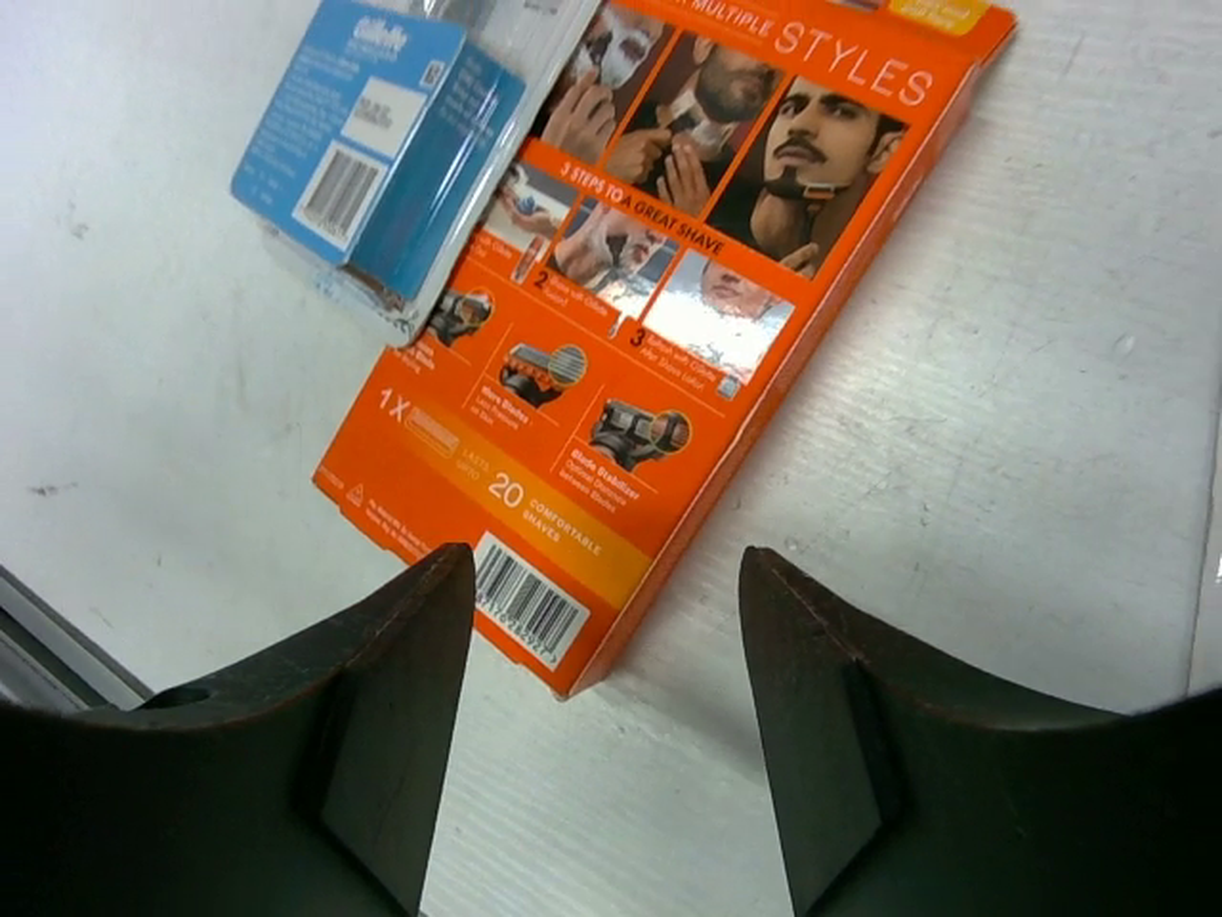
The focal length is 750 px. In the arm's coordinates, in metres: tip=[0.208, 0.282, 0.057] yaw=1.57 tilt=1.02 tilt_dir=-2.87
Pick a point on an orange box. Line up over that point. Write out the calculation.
Orange box: pixel (722, 161)
Where the gripper would land: (648, 546)
Error right in the picture ≈ 0.019 m
Error up in the picture ≈ 0.093 m
Picture right, in the arm's axes = (cos(yaw), sin(yaw)) = (cos(1.57), sin(1.57)) = (0.001, 1.000)
Picture up, in the arm's axes = (-sin(yaw), cos(yaw)) = (-1.000, 0.001)
Move = error right × picture right + error up × picture up = 0.019 × (0.001, 1.000) + 0.093 × (-1.000, 0.001) = (-0.093, 0.019) m
New position = tip + move = (0.208, 0.282) + (-0.093, 0.019) = (0.115, 0.301) m
Length of the move = √((-0.093)² + 0.019²) = 0.095 m
Lined up before moving (within 0.02 m)? 0.095 ≥ 0.02, so no
